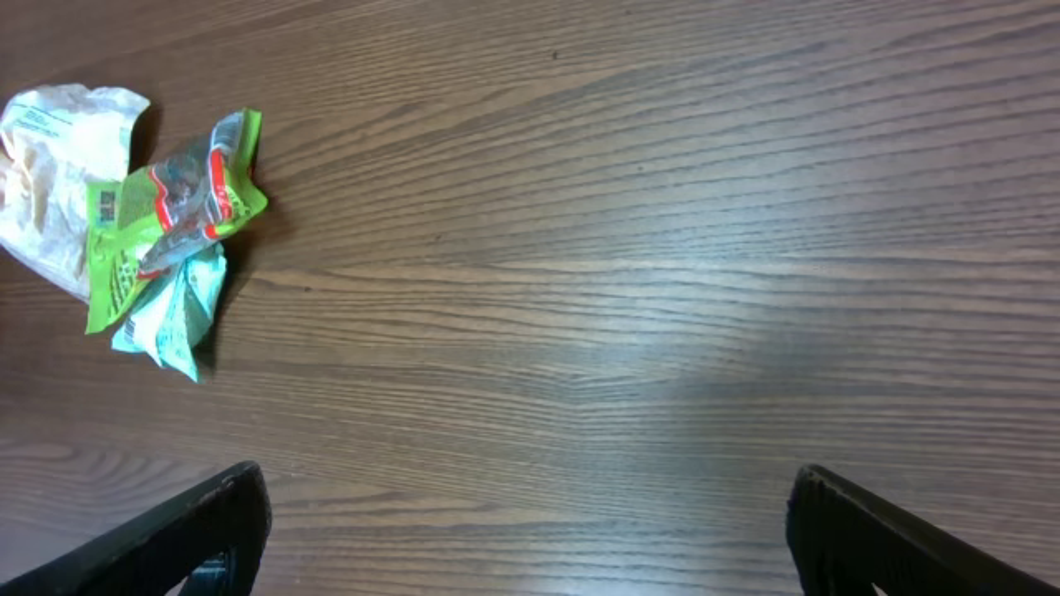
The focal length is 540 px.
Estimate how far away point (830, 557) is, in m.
0.082
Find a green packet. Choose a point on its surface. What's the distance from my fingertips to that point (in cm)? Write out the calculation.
Where the fingertips would meet: pixel (523, 492), depth ≈ 9.5 cm
Green packet: pixel (183, 204), depth ≈ 40.9 cm
Ahead = object depth - fingertip depth = 40.9 - 9.5 = 31.4 cm
Right of the fingertips ≈ -26.2 cm
Down from the fingertips ≈ -10.5 cm
Total distance = √(ahead² + right² + down²) = √(31.4² + (-26.2)² + (-10.5)²) = 42.2 cm
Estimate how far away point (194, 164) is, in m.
0.413
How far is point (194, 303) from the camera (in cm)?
41.8
